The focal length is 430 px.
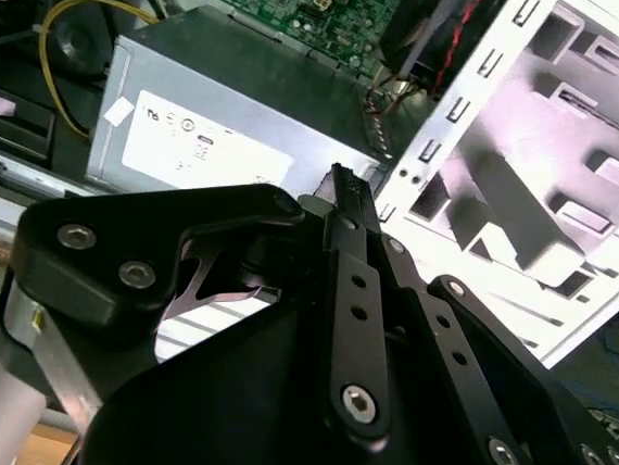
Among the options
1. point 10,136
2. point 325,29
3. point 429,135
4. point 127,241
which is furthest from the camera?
point 325,29

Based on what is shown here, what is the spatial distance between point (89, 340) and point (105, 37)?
330 mm

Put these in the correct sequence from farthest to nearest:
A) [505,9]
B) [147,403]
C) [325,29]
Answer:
[325,29], [505,9], [147,403]

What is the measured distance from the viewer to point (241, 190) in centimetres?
11.1

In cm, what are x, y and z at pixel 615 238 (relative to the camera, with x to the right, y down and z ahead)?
(30.1, 0.6, 41.7)

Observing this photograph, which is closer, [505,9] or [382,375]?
[382,375]

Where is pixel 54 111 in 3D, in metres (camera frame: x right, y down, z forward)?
(-0.129, -0.061, 0.215)

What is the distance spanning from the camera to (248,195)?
11.0cm

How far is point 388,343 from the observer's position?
9.1cm

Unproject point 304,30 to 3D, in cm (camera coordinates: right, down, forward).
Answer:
(-0.4, -14.8, 31.0)

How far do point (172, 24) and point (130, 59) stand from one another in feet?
0.188

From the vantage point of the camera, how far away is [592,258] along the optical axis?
43.2 cm

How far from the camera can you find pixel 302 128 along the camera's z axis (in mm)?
206

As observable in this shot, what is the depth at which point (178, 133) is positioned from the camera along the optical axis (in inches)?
8.27

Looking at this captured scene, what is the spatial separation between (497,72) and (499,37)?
0.014m

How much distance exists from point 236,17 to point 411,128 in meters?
0.161

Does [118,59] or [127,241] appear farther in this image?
[118,59]

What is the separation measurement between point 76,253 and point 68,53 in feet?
1.103

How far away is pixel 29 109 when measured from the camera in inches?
8.40

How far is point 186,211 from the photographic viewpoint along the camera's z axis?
0.094 m

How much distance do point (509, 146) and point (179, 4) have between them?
0.947 ft

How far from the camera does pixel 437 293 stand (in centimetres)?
11.7

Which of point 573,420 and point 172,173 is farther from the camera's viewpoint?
point 172,173
